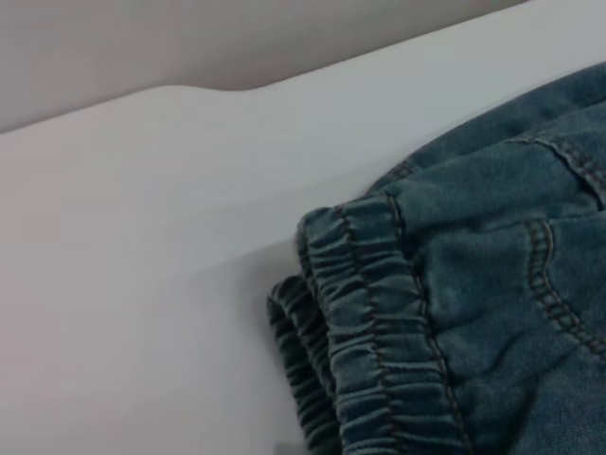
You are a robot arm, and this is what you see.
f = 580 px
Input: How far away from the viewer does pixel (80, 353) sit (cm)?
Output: 25.6
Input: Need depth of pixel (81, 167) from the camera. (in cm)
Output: 31.2
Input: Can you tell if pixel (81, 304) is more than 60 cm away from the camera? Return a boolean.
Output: false
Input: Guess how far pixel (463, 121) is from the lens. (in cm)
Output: 30.7
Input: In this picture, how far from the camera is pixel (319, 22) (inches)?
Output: 13.6
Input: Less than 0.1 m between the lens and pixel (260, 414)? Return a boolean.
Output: false
